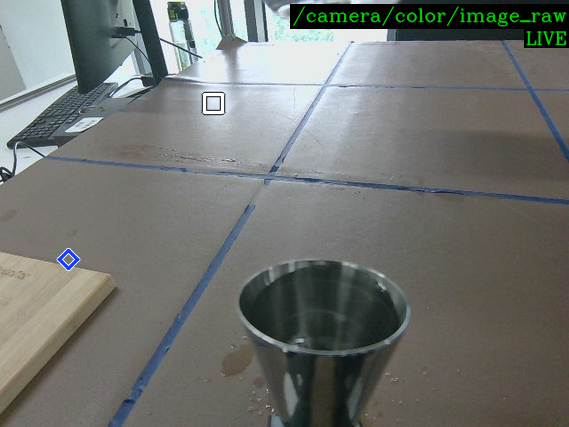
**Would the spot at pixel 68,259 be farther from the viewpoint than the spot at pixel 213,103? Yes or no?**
No

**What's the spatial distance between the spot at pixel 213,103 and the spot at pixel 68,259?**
19.3 inches

